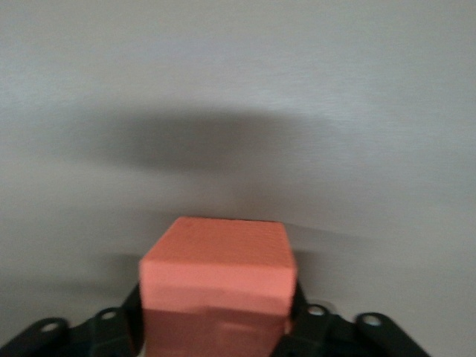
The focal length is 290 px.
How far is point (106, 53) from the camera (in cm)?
15.4
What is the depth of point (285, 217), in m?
0.164
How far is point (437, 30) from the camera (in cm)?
14.3
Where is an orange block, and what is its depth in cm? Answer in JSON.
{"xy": [219, 277], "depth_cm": 11.5}
